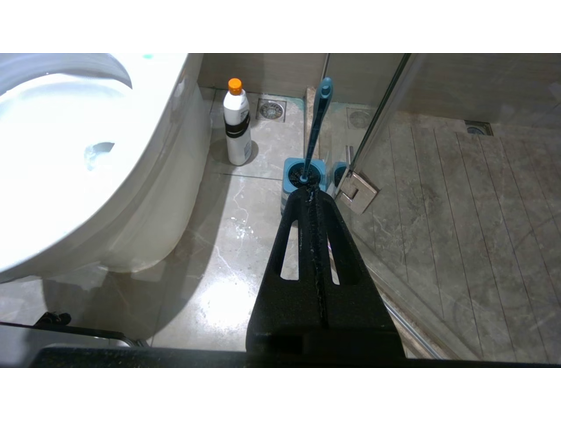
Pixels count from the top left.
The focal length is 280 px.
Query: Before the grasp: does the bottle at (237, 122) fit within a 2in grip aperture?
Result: nope
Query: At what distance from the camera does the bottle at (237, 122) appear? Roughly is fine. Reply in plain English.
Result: Its depth is about 28in.
